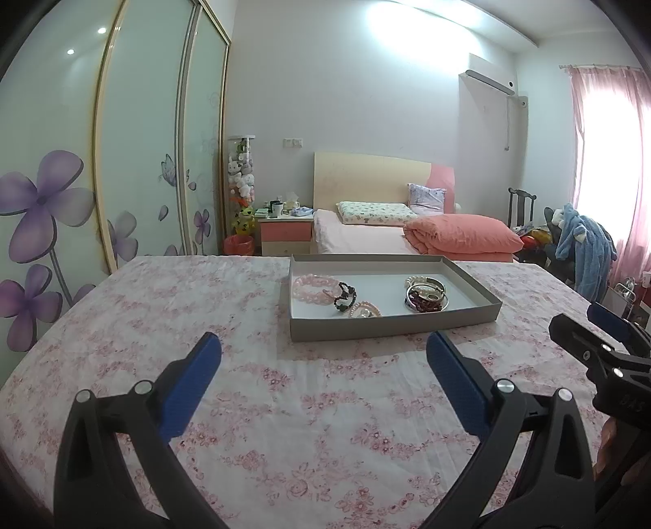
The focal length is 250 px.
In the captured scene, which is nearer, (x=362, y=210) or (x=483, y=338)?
(x=483, y=338)

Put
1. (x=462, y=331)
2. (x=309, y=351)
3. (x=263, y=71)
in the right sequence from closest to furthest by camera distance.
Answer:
1. (x=309, y=351)
2. (x=462, y=331)
3. (x=263, y=71)

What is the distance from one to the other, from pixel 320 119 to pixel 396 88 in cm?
85.2

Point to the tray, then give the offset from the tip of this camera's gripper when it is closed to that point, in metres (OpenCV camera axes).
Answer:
(390,325), offset (0.082, 0.040, 0.167)

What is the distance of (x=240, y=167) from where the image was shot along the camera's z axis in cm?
194.5

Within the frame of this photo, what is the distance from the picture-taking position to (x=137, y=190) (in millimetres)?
911

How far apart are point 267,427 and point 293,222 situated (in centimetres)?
193.7

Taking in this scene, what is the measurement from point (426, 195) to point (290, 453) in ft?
7.945

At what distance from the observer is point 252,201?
2155 mm

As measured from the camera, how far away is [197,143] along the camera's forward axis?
150.2 centimetres

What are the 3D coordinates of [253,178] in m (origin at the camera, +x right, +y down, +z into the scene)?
(-0.630, -0.768, 2.063)

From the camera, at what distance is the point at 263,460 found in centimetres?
15.0

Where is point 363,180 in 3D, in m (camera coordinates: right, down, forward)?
(0.362, -0.798, 2.234)

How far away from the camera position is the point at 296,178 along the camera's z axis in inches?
88.37

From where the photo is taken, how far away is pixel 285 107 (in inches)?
77.33

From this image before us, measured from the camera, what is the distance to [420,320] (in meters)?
0.301

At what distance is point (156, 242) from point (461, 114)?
300.3 centimetres

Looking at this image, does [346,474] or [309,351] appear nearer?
[346,474]
